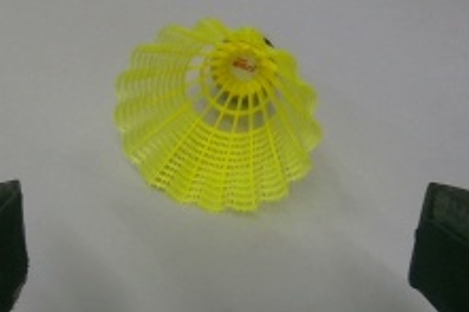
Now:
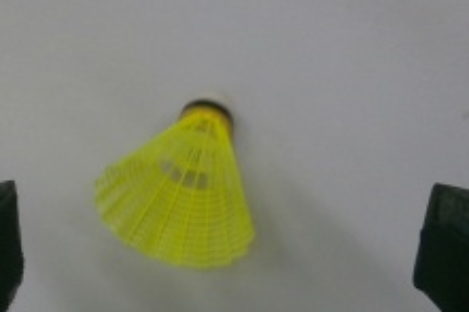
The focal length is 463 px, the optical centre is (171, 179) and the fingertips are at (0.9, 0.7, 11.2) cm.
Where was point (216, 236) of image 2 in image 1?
[254, 178]
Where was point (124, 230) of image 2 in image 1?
[149, 166]
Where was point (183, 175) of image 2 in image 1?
[220, 115]
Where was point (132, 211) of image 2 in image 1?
[159, 145]
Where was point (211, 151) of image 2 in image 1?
[252, 89]
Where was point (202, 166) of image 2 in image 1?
[242, 105]
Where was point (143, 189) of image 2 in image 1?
[172, 123]
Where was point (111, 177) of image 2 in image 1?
[134, 105]
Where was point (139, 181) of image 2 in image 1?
[167, 111]
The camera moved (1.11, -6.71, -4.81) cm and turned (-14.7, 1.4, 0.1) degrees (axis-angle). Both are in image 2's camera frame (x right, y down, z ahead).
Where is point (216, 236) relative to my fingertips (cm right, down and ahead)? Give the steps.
Same point in image 1: (254, 178)
Lens distortion: small
Without the rotation = (254, 178) rotated by (14.7, -1.4, -0.1) degrees = (245, 57)
Disparity in y = 57 - 236 = -179 px
Pixels from centre = 57 - 179 = -122 px
Depth = (focal length * move down - pixels from centre * move ahead) / disparity = (463 * (-6.71) - (-122) * (-4.81)) / (-179) = (-3106.73 - 586.82) / (-179) = -3693.55 / (-179) = 20.6 cm
Right of the camera = (x - centre x) * depth / focal length = (216 - 171) * 20.6 / 463 = 2.0 cm
Down from the camera = (y - centre y) * depth / focal length = (236 - 179) * 20.6 / 463 = 2.5 cm
Offset = (right, down, depth) - fingertips = (2.0, 2.5, 20.6) - (0.9, 0.7, 11.2) = (1.1, 1.8, 9.4) cm
Would closing now pinch that exact spot? no
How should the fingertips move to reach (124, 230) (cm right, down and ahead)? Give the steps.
Same point in image 1: (149, 166)
Lens distortion: small
Without the rotation = (149, 166) rotated by (14.7, -1.4, -0.1) degrees = (136, 43)
Disparity in y = 43 - 230 = -187 px
Pixels from centre = 43 - 179 = -136 px
Depth = (focal length * move down - pixels from centre * move ahead) / disparity = (463 * (-6.71) - (-136) * (-4.81)) / (-187) = (-3106.73 - 654.16) / (-187) = -3760.89 / (-187) = 20.1 cm
Right of the camera = (x - centre x) * depth / focal length = (124 - 171) * 20.1 / 463 = -2.0 cm
Down from the camera = (y - centre y) * depth / focal length = (230 - 179) * 20.1 / 463 = 2.2 cm
Offset = (right, down, depth) - fingertips = (-2.0, 2.2, 20.1) - (0.9, 0.7, 11.2) = (-2.9, 1.5, 8.9) cm
Would closing now pinch that exact spot? no
